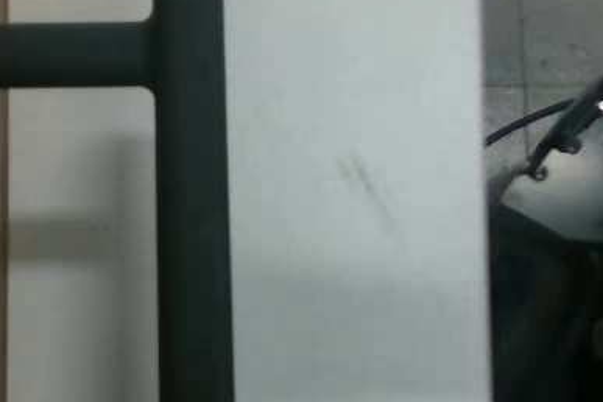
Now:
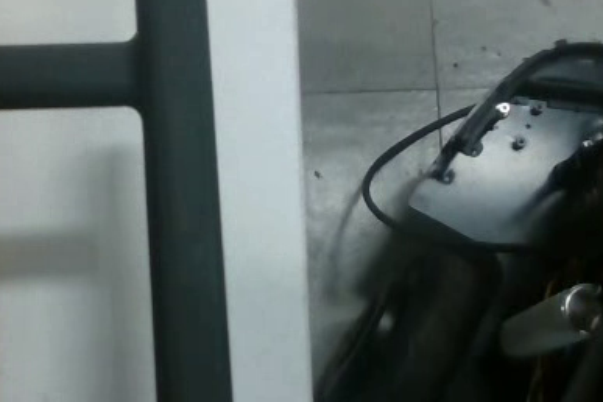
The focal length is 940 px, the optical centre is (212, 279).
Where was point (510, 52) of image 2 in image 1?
[599, 51]
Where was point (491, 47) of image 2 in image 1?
[580, 45]
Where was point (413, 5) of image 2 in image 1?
[502, 1]
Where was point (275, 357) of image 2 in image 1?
[452, 339]
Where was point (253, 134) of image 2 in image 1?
[432, 116]
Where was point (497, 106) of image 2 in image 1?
[598, 104]
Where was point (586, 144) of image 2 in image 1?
out of view
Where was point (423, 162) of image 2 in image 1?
[508, 159]
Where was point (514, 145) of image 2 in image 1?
out of view
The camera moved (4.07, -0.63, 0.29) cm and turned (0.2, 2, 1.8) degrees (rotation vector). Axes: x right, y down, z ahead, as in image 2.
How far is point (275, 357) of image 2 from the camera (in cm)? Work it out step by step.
Same point in image 1: (452, 339)
Lens distortion: small
Corrected for the turn = (452, 339) rotated by (-0.2, -2, -1.8) degrees = (419, 335)
Parallax in x = 419 − 275 = 144 px
Pixels from centre = 419 − 212 = 207 px
Depth = (focal length × move right − pixels from centre × move ahead) / parallax = (940 × 4.07 − 207 × 0.29) / 144 = (3825.8 − 60.03) / 144 = 3765.77 / 144 = 26.2 cm
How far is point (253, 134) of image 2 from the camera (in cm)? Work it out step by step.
Same point in image 1: (432, 116)
Lens distortion: small
Corrected for the turn = (432, 116) rotated by (-0.2, -2, -1.8) degrees = (392, 114)
Parallax in x = 392 − 253 = 139 px
Pixels from centre = 392 − 212 = 180 px
Depth = (focal length × move right − pixels from centre × move ahead) / parallax = (940 × 4.07 − 180 × 0.29) / 139 = (3825.8 − 52.2) / 139 = 3773.6 / 139 = 27.1 cm
